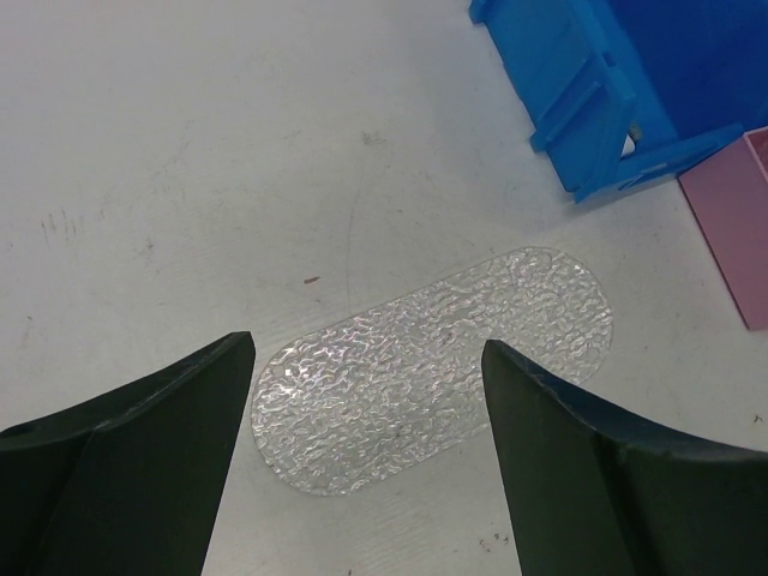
**How far should the hand move laterally to line up with the pink box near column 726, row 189?
(a) 27.4 cm to the left
(b) 27.4 cm to the right**
(b) 27.4 cm to the right

**How far should the hand move laterally to line up with the blue compartmented bin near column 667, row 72?
(a) 24.5 cm to the right
(b) 24.5 cm to the left**
(a) 24.5 cm to the right

**In gripper-forward terms, how far away is the blue compartmented bin from the tips?
(a) 32.1 cm
(b) 60.0 cm**
(a) 32.1 cm

